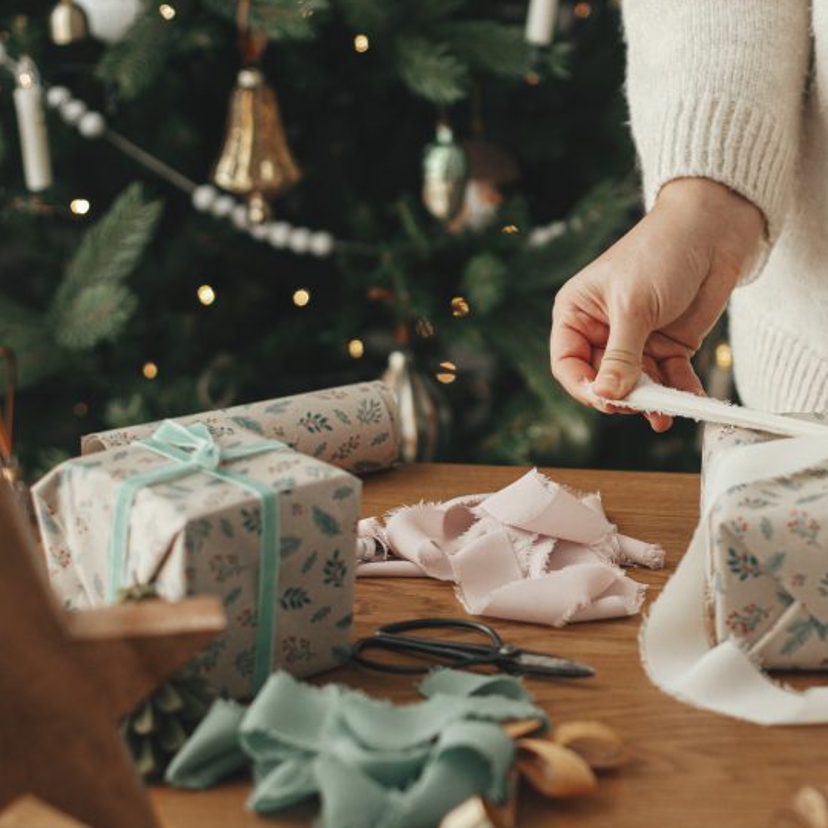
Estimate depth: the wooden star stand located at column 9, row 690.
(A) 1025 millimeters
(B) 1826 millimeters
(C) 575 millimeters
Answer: A
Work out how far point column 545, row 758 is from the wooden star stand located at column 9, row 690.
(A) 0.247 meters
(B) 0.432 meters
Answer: A
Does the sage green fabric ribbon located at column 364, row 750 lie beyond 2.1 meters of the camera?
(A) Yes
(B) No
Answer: B
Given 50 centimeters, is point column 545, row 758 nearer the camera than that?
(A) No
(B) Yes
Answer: A
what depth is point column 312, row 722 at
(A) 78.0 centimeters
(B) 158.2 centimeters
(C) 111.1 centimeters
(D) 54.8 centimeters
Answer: C
